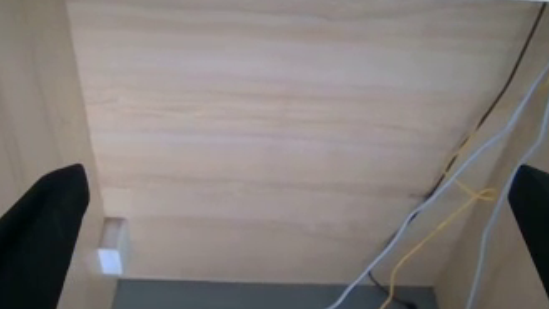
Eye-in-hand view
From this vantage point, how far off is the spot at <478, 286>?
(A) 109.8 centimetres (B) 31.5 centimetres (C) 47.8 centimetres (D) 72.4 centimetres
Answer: A
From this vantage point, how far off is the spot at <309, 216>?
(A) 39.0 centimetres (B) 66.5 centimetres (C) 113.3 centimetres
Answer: C
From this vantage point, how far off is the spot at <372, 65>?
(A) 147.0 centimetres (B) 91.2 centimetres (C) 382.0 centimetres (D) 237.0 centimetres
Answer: B
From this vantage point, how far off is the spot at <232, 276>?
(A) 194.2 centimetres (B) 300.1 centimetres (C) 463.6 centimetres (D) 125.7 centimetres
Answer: D
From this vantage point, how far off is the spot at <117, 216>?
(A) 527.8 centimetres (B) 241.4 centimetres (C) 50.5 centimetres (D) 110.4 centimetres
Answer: D
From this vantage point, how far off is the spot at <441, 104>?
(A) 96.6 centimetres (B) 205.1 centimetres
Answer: A
